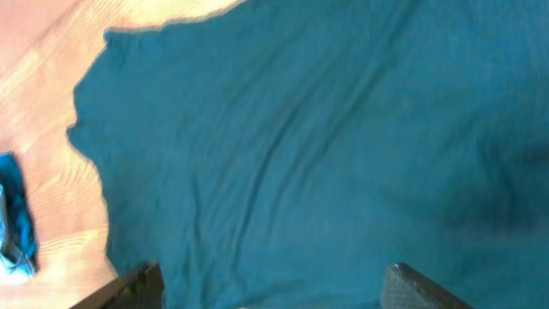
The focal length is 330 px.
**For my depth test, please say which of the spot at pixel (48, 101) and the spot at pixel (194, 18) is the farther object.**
It's the spot at pixel (48, 101).

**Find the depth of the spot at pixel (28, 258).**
Roughly 70.2 centimetres.

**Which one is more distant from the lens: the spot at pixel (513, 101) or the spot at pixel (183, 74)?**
Looks like the spot at pixel (183, 74).

